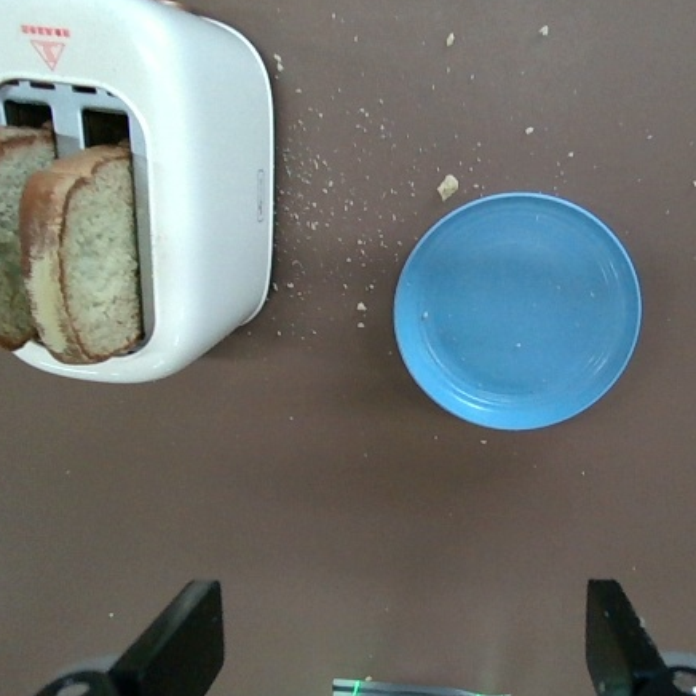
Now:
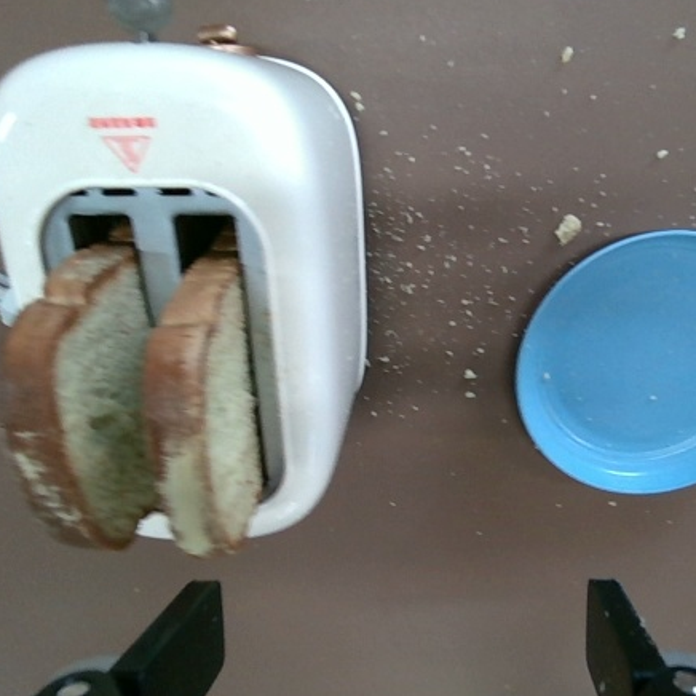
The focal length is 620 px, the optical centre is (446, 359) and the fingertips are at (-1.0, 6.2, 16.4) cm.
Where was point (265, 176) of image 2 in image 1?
[150, 84]
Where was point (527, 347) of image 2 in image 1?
[408, 285]
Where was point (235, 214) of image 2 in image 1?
[127, 112]
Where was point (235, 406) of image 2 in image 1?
[113, 259]
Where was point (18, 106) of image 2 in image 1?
out of view
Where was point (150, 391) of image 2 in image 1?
[26, 210]
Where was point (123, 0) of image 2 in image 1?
out of view
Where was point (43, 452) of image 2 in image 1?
out of view
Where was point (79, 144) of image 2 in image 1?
[13, 44]
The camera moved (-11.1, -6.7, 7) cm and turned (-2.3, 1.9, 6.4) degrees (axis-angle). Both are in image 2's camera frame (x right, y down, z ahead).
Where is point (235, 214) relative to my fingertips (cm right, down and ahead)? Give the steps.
Same point in image 1: (127, 112)
Lens distortion: small
With the camera's turn undone = (127, 112) rotated by (2.3, -1.9, -6.4) degrees = (67, 118)
Disparity in x = 67 - 235 = -168 px
Pixels from centre = 67 - 446 = -379 px
Depth = (focal length × move right - pixels from centre × move ahead) / disparity = (620 × (-11.1) - (-379) × 7) / (-168) = (-6882 - (-2653)) / (-168) = -4229 / (-168) = 25.2 cm
Right of the camera = (x - centre x) × depth / focal length = (235 - 446) × 25.2 / 620 = -8.6 cm
Down from the camera = (y - centre y) × depth / focal length = (214 - 359) × 25.2 / 620 = -5.9 cm
From the fingertips = (right, down, depth) - fingertips = (-8.6, -5.9, 25.2) - (-1.0, 6.2, 16.4) = (-7.6, -12.1, 8.8) cm
Between the fingers? no
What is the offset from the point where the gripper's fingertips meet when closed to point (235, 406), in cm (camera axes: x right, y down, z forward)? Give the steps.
Same point in image 1: (113, 259)
Lens distortion: small
With the camera's turn undone = (113, 259) rotated by (2.3, -1.9, -6.4) degrees = (73, 271)
Disparity in x = 73 - 235 = -162 px
Pixels from centre = 73 - 446 = -373 px
Depth = (focal length × move right - pixels from centre × move ahead) / disparity = (620 × (-11.1) - (-373) × 7) / (-162) = (-6882 - (-2611)) / (-162) = -4271 / (-162) = 26.4 cm
Right of the camera = (x - centre x) × depth / focal length = (235 - 446) × 26.4 / 620 = -9.0 cm
Down from the camera = (y - centre y) × depth / focal length = (406 - 359) × 26.4 / 620 = 2.0 cm
From the fingertips = (right, down, depth) - fingertips = (-9.0, 2.0, 26.4) - (-1.0, 6.2, 16.4) = (-8.0, -4.2, 10.0) cm
Between the fingers? no
